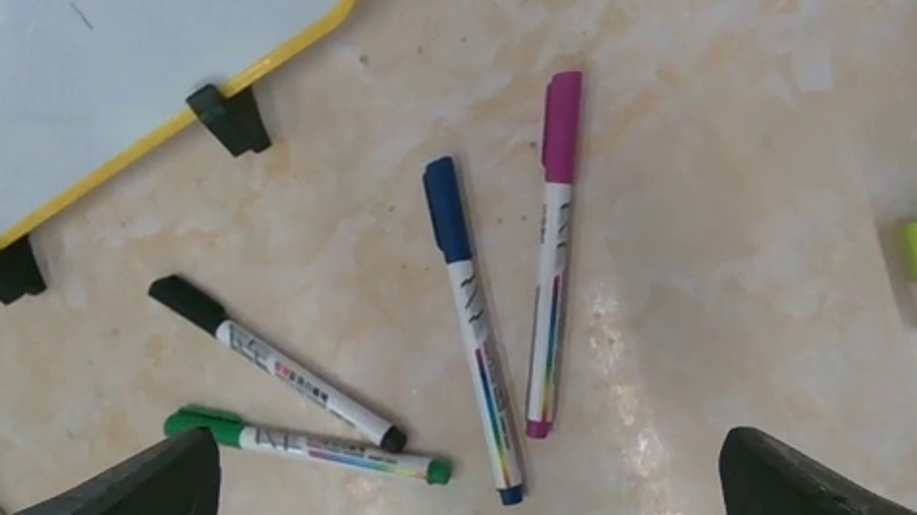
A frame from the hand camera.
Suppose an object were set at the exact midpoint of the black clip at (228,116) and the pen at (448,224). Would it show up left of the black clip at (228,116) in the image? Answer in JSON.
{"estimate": "no"}
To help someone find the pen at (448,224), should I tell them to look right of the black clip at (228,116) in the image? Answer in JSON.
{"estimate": "yes"}
